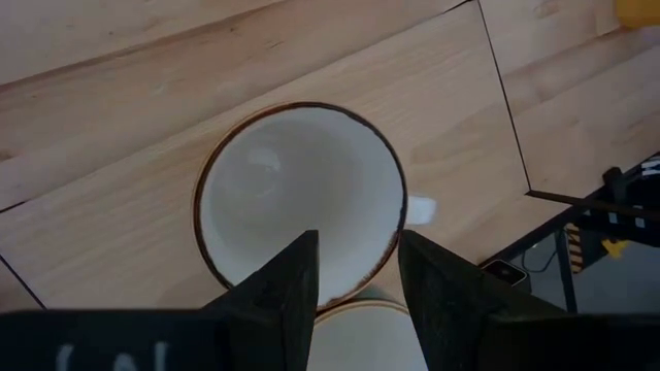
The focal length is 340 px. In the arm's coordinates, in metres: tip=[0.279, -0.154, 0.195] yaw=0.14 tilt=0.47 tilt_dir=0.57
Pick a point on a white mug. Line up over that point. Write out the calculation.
White mug: at (273, 168)
Where the gripper would land: (257, 182)
Offset right in the image ≈ 0.013 m
Offset up in the image ≈ 0.011 m
Image right, in the arm's axes = (cos(yaw), sin(yaw)) = (cos(0.14), sin(0.14)) = (0.990, 0.140)
Image up, in the arm's axes = (-sin(yaw), cos(yaw)) = (-0.140, 0.990)
Move = offset right * image right + offset up * image up = 0.013 * (0.990, 0.140) + 0.011 * (-0.140, 0.990) = (0.011, 0.013) m
Target = tip + move = (0.279, -0.154) + (0.011, 0.013) = (0.290, -0.141) m
Length of the move = sqrt(0.011^2 + 0.013^2) = 0.017 m
Lined up already (within 0.02 m)? 0.017 < 0.02, so yes
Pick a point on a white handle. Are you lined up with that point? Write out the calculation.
White handle: at (423, 206)
Where the gripper would land: (257, 182)
Offset right in the image ≈ 0.150 m
Offset up in the image ≈ -0.030 m
Image right, in the arm's axes = (cos(yaw), sin(yaw)) = (cos(0.14), sin(0.14)) = (0.990, 0.140)
Image up, in the arm's axes = (-sin(yaw), cos(yaw)) = (-0.140, 0.990)
Move = offset right * image right + offset up * image up = 0.150 * (0.990, 0.140) + (-0.030) * (-0.140, 0.990) = (0.153, -0.009) m
Target = tip + move = (0.279, -0.154) + (0.153, -0.009) = (0.432, -0.163) m
Length of the move = sqrt(0.153^2 + (-0.009)^2) = 0.153 m
Lined up (within 0.02 m)? 0.153 >= 0.02, so no
